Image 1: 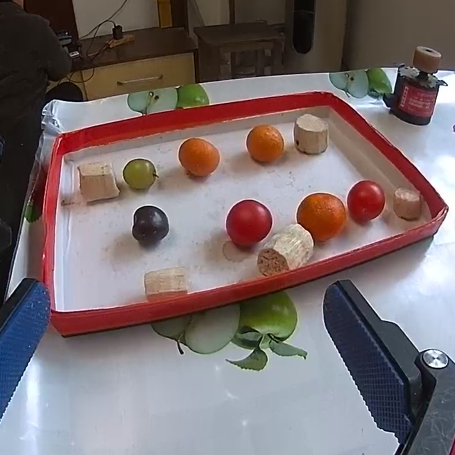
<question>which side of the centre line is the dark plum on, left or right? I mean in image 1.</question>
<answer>Left</answer>
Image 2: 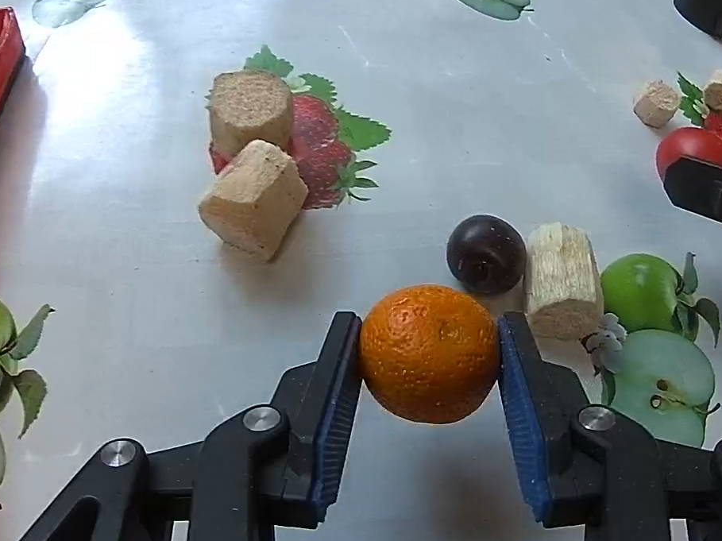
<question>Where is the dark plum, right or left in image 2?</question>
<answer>Right</answer>
